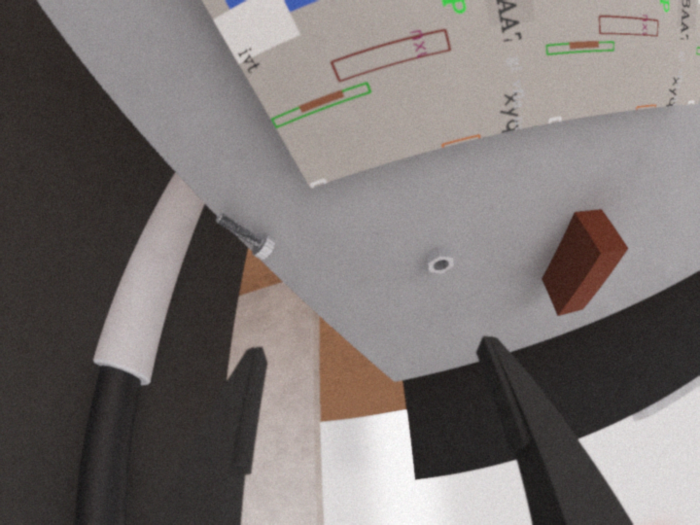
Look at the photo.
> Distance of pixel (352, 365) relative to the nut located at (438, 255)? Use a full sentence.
A straight line from the nut located at (438, 255) to pixel (352, 365) would be 2.399 m long.
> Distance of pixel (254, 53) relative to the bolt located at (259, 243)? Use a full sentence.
A straight line from the bolt located at (259, 243) to pixel (254, 53) would be 0.101 m long.
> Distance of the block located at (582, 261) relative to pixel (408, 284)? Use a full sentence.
A straight line from pixel (408, 284) to the block located at (582, 261) would be 0.125 m long.
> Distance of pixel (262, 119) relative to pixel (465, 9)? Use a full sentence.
A straight line from pixel (465, 9) to pixel (262, 119) would be 0.091 m long.
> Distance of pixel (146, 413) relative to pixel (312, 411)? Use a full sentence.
A straight line from pixel (312, 411) to pixel (146, 413) would be 0.779 m long.
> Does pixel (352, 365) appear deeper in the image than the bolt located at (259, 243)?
Yes
